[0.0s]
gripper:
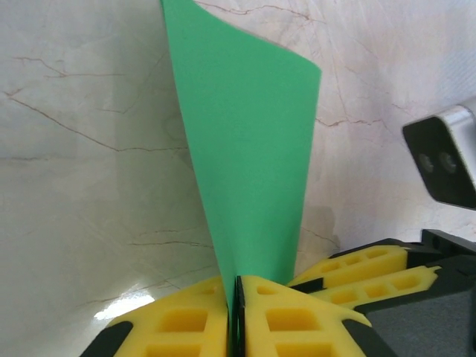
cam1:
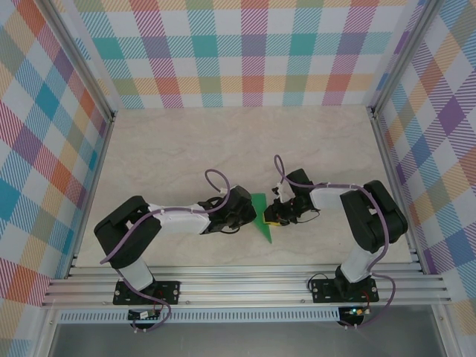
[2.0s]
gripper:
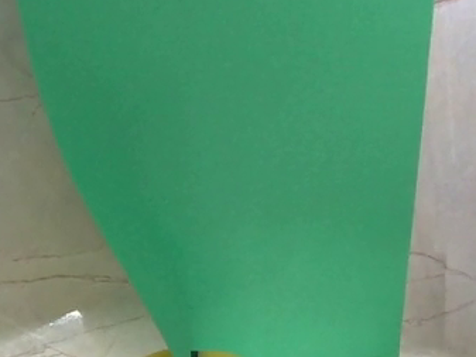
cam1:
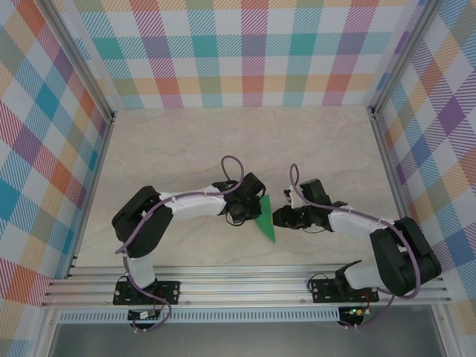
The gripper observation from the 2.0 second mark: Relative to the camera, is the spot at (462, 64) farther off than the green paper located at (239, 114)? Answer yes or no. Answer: yes
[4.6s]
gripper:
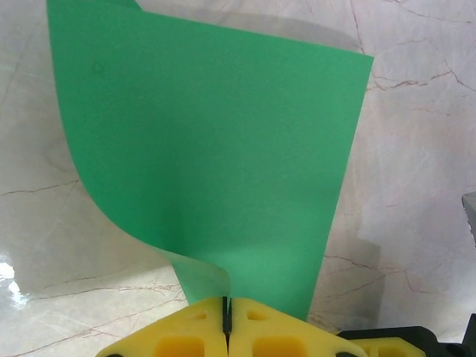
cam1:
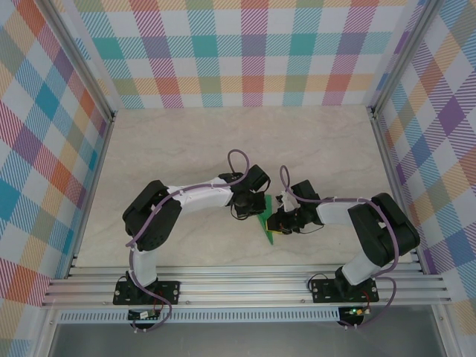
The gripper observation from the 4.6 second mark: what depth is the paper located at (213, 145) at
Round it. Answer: approximately 10 cm
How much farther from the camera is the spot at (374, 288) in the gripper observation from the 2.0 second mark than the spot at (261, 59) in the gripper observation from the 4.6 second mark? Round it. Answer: 4 cm
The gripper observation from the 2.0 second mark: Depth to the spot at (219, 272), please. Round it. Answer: approximately 12 cm
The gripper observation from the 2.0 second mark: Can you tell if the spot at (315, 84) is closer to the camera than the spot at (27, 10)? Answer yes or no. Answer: no
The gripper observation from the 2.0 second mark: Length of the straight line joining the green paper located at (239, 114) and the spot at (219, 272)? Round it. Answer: approximately 3 cm
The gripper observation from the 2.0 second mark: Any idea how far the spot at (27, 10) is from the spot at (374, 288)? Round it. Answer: approximately 10 cm
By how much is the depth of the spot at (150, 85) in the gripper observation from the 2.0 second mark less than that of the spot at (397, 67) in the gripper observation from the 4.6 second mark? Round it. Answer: 2 cm
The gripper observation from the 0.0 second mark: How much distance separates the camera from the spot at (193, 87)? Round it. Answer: approximately 10 cm
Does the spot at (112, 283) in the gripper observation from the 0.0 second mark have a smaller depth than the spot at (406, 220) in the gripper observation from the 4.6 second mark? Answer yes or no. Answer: yes
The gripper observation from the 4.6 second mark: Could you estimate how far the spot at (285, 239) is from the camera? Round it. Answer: approximately 12 cm
